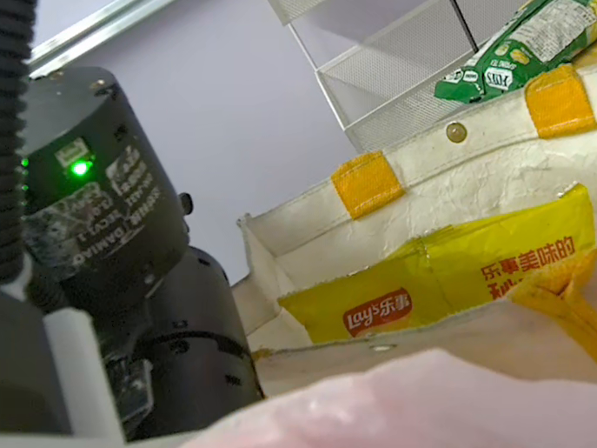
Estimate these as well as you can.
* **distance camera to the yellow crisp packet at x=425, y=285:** 312 mm.
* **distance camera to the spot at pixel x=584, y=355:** 200 mm.
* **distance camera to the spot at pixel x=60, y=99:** 182 mm.
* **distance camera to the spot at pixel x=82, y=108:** 175 mm.
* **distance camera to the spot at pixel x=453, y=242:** 300 mm.
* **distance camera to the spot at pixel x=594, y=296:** 191 mm.
